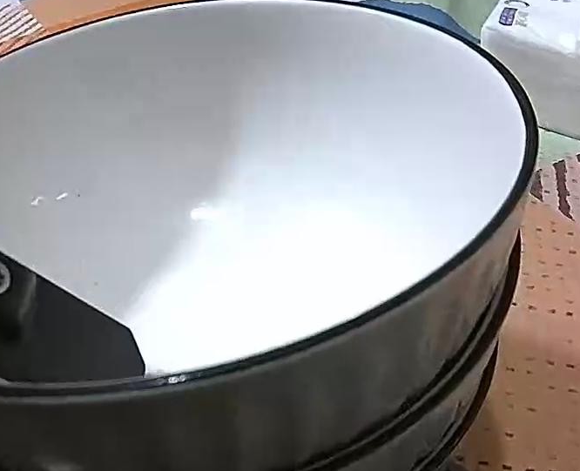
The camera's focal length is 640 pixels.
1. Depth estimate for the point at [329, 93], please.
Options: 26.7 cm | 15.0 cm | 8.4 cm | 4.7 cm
15.0 cm
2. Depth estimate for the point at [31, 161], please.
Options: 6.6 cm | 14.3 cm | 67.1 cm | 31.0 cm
14.3 cm
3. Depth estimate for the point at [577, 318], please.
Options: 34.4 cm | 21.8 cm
21.8 cm
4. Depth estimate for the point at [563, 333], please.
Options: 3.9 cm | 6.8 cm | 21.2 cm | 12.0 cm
21.2 cm
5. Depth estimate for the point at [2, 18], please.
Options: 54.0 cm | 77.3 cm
54.0 cm
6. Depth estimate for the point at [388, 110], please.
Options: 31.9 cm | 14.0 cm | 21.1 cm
14.0 cm
